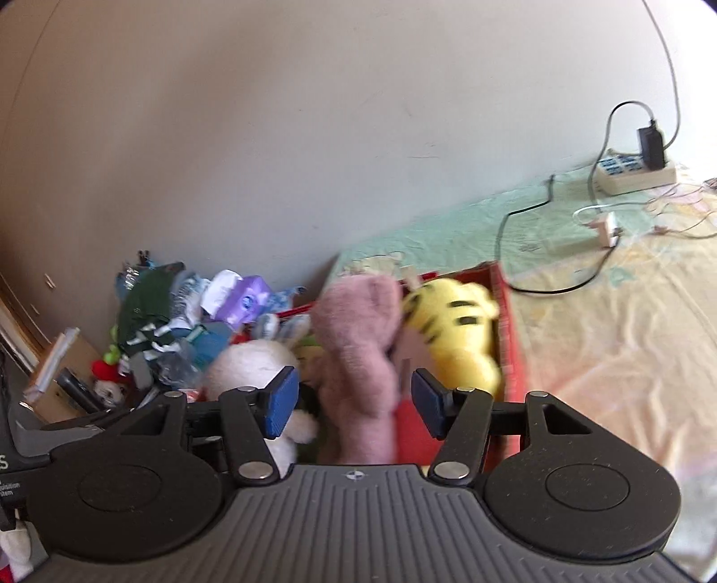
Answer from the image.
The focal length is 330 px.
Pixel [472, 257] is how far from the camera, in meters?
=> 0.48m
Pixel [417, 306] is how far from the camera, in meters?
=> 0.21m
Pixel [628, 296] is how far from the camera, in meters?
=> 0.28m
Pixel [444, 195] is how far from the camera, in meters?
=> 0.63m
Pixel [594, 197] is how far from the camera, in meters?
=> 0.43m
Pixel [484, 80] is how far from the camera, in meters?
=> 0.48m
